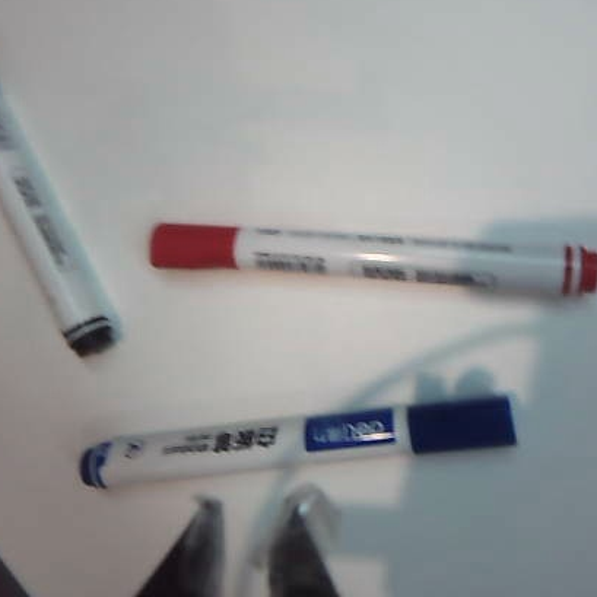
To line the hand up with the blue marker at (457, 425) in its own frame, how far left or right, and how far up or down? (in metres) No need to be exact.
0.05 metres right, 0.07 metres down
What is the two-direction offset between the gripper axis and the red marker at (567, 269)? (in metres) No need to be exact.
0.08 metres right, 0.03 metres down
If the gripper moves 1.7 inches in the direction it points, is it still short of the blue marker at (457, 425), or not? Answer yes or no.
yes
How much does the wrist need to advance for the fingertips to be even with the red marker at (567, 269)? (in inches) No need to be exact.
about 4 inches
